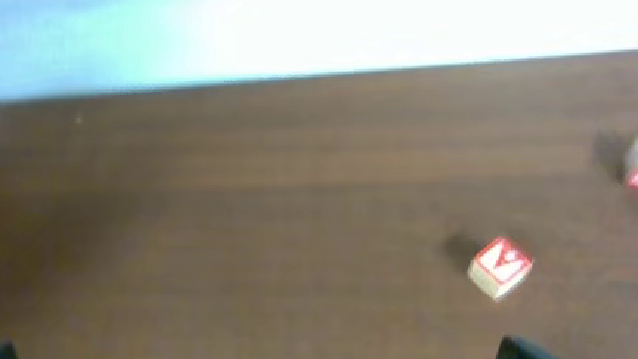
Guess how far pixel (324,126) is from the lens. Answer: 51.4 cm
Guess how far pixel (324,113) is from the lens. Answer: 52.5 cm
Guess how far pixel (405,346) is from the lens. Answer: 38.1 cm
